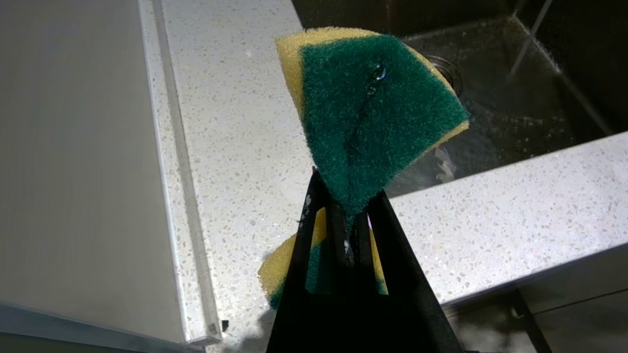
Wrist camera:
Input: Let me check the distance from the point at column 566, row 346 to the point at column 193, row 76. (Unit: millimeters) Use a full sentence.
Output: distance from the point at column 566, row 346 to the point at column 193, row 76 is roughly 1000 mm
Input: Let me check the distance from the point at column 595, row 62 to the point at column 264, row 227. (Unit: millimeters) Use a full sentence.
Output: distance from the point at column 595, row 62 to the point at column 264, row 227 is roughly 595 mm
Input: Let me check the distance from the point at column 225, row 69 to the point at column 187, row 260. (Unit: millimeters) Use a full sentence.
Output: distance from the point at column 225, row 69 to the point at column 187, row 260 is roughly 222 mm
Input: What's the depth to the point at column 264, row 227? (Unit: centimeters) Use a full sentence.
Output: The point at column 264, row 227 appears at a camera distance of 32.5 cm.
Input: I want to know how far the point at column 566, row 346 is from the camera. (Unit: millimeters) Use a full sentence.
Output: Relative to the camera, the point at column 566, row 346 sits at a depth of 875 mm.
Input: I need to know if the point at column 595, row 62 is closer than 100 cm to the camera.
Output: yes
